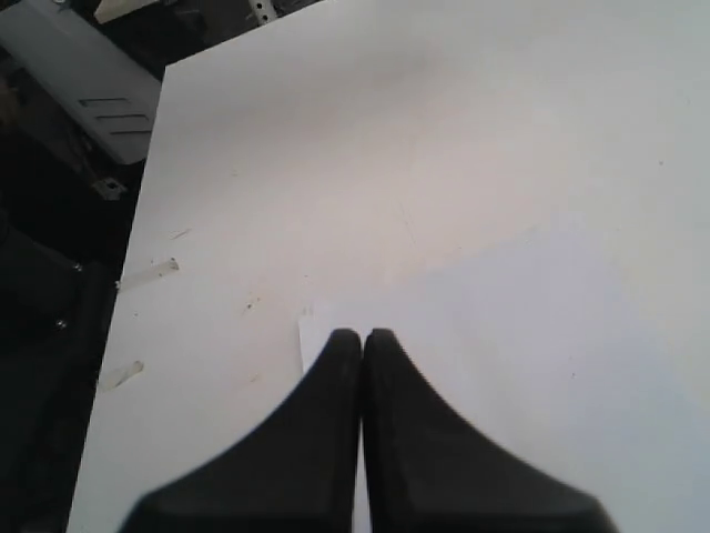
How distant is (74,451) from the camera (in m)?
0.46

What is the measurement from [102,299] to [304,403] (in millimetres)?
493

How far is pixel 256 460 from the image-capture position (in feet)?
0.22

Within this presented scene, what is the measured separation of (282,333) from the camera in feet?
1.39

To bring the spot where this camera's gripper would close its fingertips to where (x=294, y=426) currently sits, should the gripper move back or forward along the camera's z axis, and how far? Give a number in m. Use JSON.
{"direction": "back", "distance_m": 0.044}

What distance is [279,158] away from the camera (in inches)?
22.95

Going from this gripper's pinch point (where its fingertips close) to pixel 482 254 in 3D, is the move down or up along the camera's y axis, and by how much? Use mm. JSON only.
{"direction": "up", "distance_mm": 26}

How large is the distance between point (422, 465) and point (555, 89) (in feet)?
1.62

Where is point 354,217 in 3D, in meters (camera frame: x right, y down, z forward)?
(0.000, -0.024, 0.481)

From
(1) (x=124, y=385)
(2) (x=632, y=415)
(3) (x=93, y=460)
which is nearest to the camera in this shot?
(2) (x=632, y=415)

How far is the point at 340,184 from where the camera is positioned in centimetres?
51.8

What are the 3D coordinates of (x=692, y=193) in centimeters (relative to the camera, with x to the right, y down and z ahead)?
(23.2, -3.5, 37.8)

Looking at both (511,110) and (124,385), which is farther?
(511,110)

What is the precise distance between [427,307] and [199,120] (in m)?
0.45

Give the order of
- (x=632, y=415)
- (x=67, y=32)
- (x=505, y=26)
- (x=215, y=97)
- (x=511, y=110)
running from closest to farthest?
(x=632, y=415), (x=511, y=110), (x=505, y=26), (x=215, y=97), (x=67, y=32)

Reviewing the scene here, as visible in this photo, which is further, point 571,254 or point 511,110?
point 511,110

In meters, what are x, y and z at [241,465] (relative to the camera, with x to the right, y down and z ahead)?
(-0.013, 0.026, 0.065)

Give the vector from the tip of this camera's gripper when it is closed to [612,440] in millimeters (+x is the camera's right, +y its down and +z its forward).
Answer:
(137, 71, 176)

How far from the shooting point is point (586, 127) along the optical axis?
45.3cm

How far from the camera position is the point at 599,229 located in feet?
1.26

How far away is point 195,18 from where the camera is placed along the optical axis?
1.51 meters

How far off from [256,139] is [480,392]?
0.40 m

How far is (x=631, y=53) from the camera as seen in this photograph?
49.3 cm

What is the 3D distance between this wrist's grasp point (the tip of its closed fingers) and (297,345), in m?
0.30

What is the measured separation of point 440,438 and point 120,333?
0.47 metres

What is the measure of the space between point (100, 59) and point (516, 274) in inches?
65.48

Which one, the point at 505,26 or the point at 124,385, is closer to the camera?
the point at 124,385
